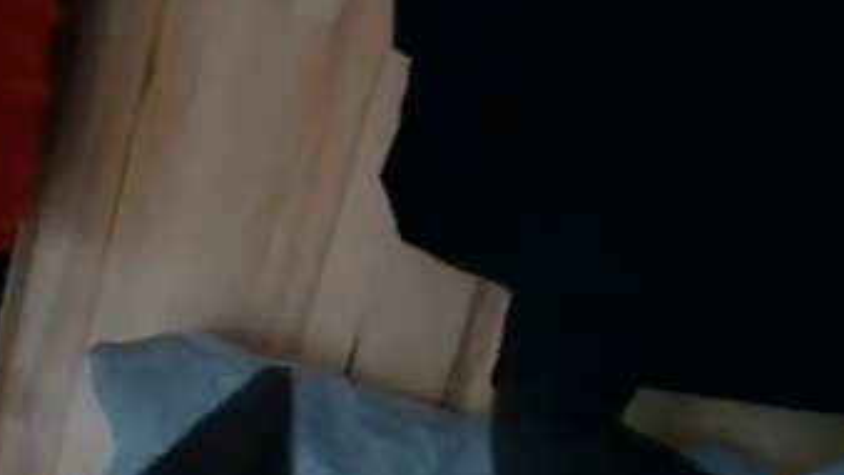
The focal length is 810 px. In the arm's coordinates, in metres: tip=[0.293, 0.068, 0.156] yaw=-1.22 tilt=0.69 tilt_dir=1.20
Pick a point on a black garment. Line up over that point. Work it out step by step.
Black garment: at (755, 36)
Spot straight below the gripper: (627, 373)
Gap right in the image ≈ 0.037 m
Gap up in the image ≈ 0.090 m
Image right, in the arm's axes = (cos(yaw), sin(yaw)) = (cos(-1.22), sin(-1.22)) = (0.344, -0.939)
Image up, in the arm's axes = (-sin(yaw), cos(yaw)) = (0.939, 0.344)
Move = gap right × image right + gap up × image up = 0.037 × (0.344, -0.939) + 0.090 × (0.939, 0.344) = (0.097, -0.004) m
Target = tip + move = (0.293, 0.068) + (0.097, -0.004) = (0.390, 0.064) m
Length of the move = √(0.097² + (-0.004)²) = 0.097 m
Lined up already (within 0.02 m)? 0.097 ≥ 0.02, so no
